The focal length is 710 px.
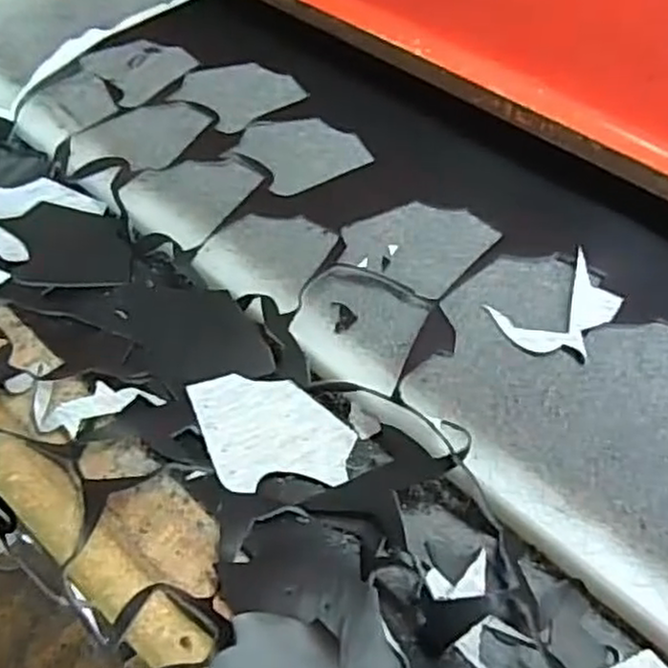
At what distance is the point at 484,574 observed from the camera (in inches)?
19.09

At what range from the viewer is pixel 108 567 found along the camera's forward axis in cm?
45.4

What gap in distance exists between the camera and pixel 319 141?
699mm

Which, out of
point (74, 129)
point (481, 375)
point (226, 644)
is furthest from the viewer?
point (74, 129)

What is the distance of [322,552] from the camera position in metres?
0.50

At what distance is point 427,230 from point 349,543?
10.98 inches

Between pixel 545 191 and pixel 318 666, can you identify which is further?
pixel 545 191

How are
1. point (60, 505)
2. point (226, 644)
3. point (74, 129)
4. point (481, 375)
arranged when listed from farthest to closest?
point (74, 129)
point (481, 375)
point (60, 505)
point (226, 644)

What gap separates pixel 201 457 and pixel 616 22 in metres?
0.45

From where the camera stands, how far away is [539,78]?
610 millimetres

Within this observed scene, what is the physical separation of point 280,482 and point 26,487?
176mm

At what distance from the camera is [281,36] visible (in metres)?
0.79

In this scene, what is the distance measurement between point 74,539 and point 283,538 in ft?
0.46

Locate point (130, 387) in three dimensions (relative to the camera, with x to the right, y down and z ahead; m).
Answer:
(-0.163, 0.043, 0.572)

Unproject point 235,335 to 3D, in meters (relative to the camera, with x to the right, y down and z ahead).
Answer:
(-0.083, 0.001, 0.606)

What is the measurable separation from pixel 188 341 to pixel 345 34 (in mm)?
358

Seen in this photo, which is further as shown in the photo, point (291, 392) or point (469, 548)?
point (291, 392)

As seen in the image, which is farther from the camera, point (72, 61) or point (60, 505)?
point (72, 61)

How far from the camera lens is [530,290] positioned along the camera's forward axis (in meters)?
0.58

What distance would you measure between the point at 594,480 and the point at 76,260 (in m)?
0.49

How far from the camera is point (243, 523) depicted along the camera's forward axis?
50.1 cm

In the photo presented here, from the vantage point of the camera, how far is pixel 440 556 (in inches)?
19.80

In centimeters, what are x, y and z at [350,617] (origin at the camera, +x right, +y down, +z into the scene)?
(1.1, 18.1, 45.5)
